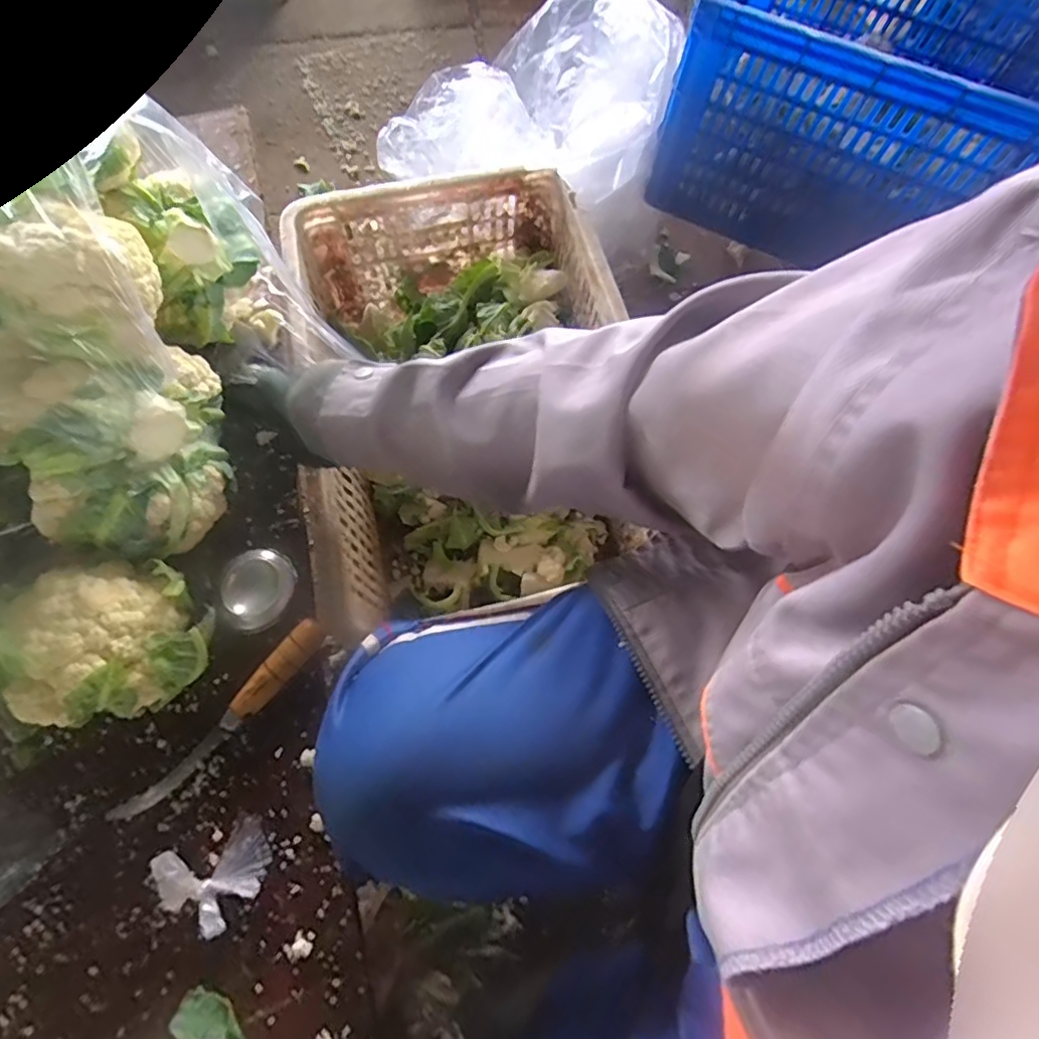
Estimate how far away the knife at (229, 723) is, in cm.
46.1
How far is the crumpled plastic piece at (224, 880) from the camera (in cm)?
42.2
